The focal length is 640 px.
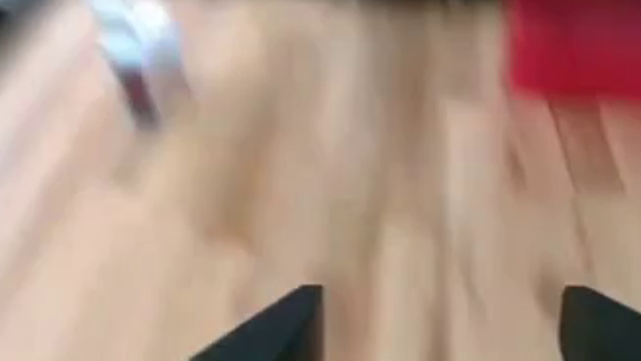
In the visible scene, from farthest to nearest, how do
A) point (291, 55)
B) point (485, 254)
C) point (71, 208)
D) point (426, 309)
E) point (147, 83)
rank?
point (291, 55)
point (147, 83)
point (71, 208)
point (485, 254)
point (426, 309)

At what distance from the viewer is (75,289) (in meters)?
0.409

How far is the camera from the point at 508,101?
548mm

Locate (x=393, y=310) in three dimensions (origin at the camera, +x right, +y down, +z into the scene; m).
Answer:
(0.046, 0.081, 0.388)

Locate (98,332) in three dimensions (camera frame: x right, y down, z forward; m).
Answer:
(-0.128, 0.089, 0.385)

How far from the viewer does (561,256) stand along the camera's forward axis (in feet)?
1.361

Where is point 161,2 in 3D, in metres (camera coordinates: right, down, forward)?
(-0.161, -0.182, 0.686)

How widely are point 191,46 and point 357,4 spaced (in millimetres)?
181

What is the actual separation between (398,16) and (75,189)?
0.362 meters

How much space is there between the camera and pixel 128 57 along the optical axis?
52.5cm

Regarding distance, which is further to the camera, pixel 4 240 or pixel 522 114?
pixel 522 114

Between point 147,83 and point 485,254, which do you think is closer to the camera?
point 485,254

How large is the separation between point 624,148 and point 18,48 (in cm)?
54.7

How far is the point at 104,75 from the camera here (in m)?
0.586

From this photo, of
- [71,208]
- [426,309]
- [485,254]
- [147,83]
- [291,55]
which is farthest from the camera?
[291,55]

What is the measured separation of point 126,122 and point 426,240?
266 millimetres

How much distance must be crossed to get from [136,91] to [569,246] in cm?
35.5

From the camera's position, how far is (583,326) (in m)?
0.092

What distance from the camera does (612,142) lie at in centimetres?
50.2

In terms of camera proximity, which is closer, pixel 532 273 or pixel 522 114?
pixel 532 273

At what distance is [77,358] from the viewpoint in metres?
0.373

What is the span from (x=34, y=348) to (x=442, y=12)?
1.618 ft

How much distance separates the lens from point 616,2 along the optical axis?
0.584 metres
